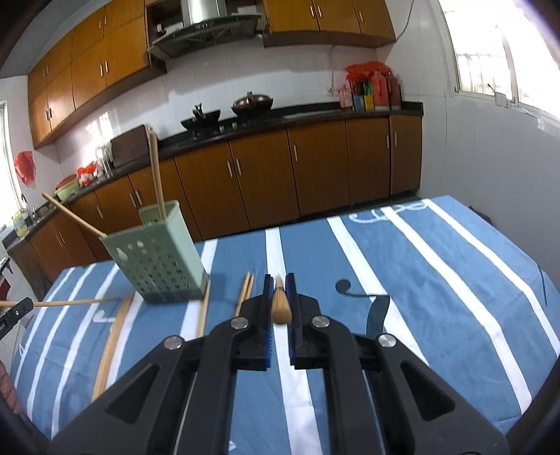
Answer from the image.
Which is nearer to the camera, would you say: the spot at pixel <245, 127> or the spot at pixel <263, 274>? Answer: The spot at pixel <263, 274> is closest.
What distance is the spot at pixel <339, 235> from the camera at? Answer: Somewhere near 396 mm.
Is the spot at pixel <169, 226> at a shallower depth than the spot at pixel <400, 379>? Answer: no
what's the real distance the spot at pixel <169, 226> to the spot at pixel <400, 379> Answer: Looks like 261 mm.
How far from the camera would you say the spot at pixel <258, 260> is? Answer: Approximately 369 mm.
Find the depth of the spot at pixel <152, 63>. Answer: Depth: 1027 mm.
